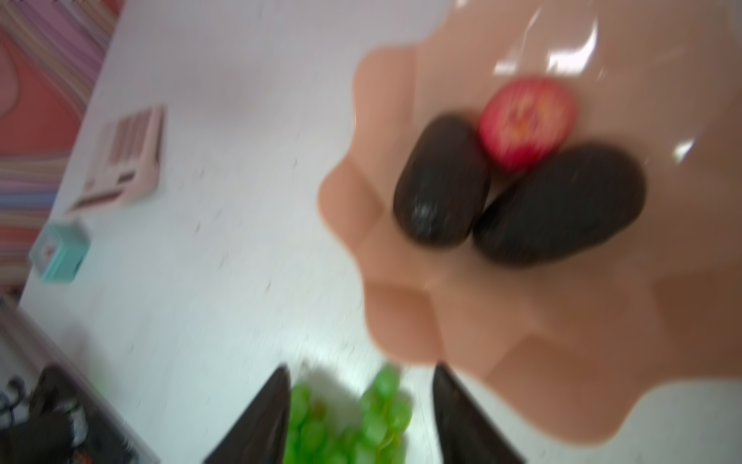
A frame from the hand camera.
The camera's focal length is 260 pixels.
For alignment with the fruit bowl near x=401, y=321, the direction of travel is right.
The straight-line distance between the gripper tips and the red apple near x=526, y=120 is 0.166 m.
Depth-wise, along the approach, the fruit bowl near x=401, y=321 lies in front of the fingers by 0.062 m.
